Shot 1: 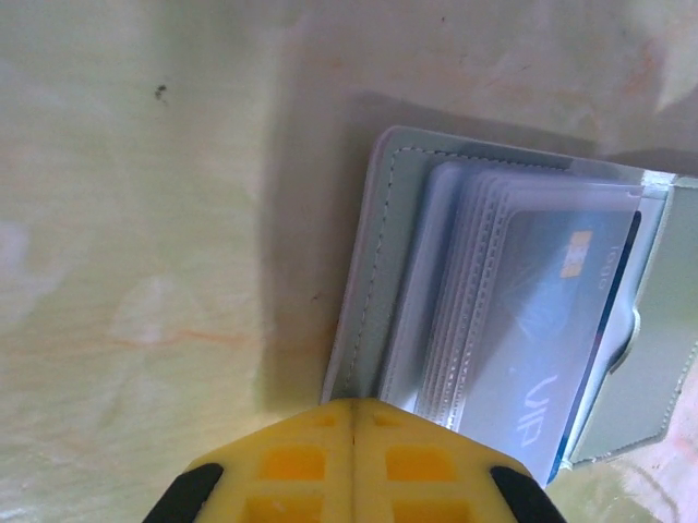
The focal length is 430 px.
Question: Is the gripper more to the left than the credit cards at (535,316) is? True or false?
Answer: True.

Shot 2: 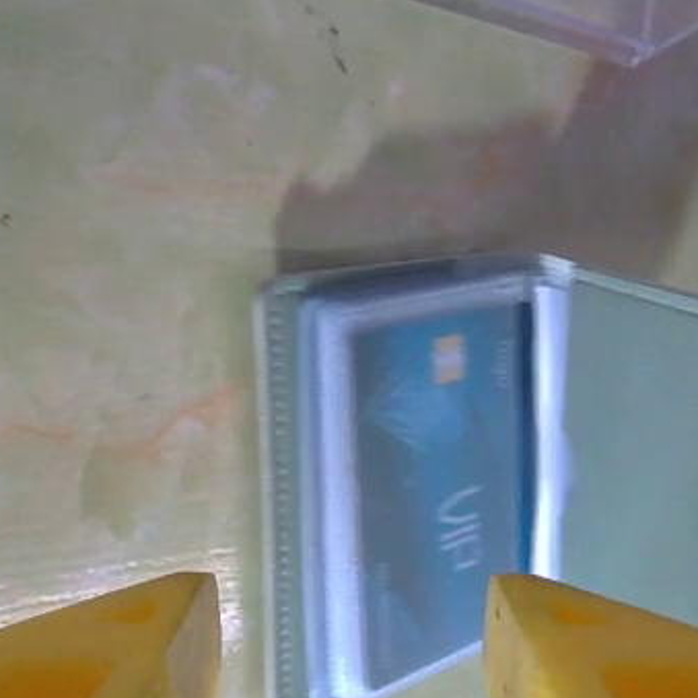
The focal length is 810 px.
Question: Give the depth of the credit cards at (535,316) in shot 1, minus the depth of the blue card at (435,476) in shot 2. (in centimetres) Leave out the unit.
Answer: -9.1

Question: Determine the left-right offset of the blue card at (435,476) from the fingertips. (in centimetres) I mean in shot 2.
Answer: right: 1.9

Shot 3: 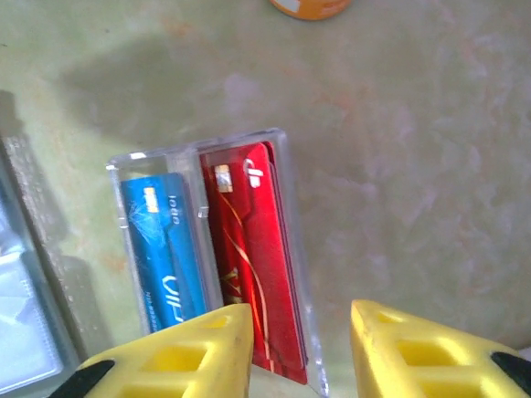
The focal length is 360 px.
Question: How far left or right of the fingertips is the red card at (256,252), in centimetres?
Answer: left: 1.7

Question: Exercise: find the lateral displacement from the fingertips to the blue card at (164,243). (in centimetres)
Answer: left: 5.6

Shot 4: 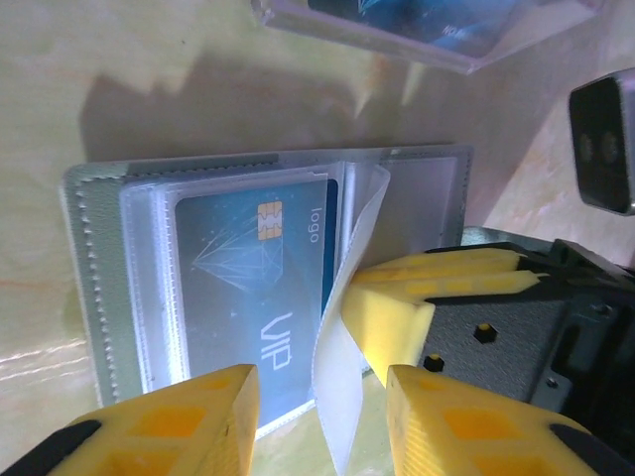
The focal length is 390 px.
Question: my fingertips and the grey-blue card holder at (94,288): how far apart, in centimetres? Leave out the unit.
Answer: 5.9

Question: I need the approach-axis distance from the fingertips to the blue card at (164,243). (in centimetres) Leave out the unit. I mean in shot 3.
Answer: 5.5

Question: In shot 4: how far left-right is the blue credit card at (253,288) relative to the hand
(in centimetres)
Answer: left: 2.1

